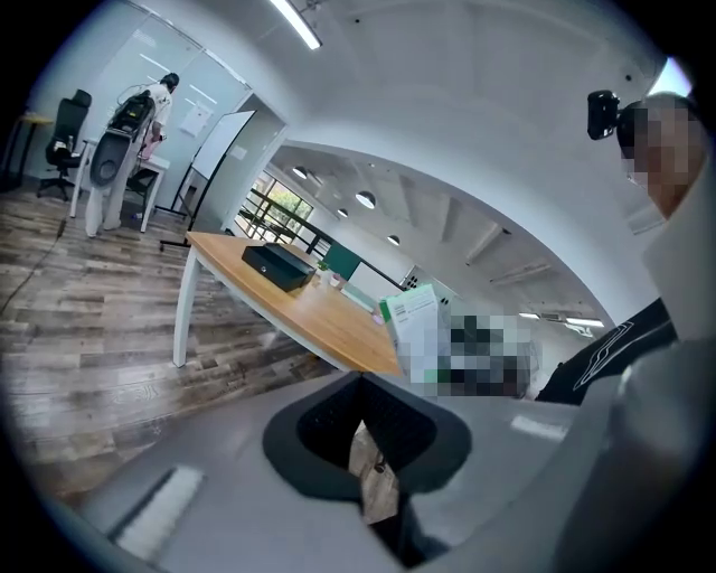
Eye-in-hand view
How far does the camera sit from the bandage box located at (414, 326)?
7.4 inches
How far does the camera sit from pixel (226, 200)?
97.3 inches
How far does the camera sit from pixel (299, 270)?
27.5 inches
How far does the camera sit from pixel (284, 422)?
2.0 inches
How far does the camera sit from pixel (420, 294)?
7.8 inches
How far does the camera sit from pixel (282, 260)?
27.0 inches
